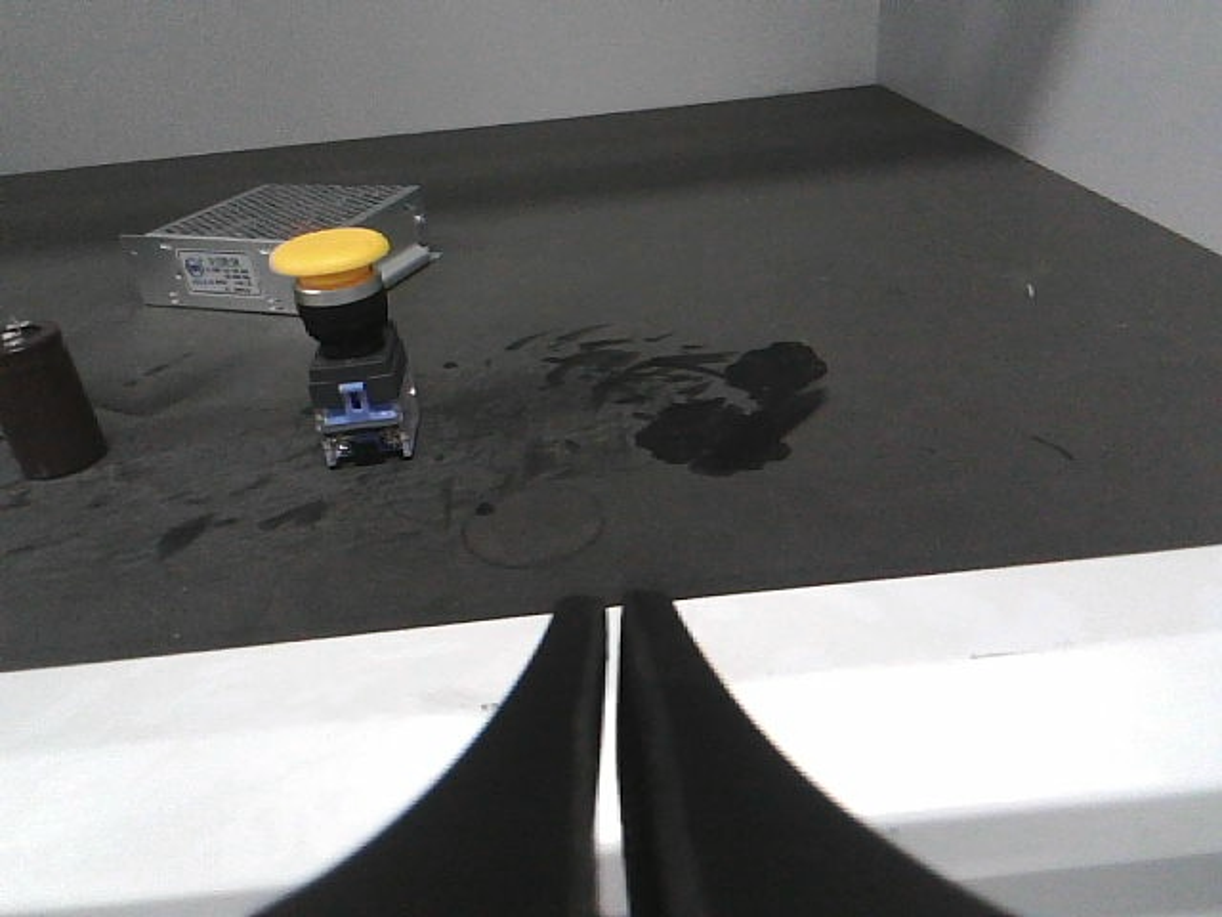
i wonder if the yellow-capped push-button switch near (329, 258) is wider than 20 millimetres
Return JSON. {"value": true}
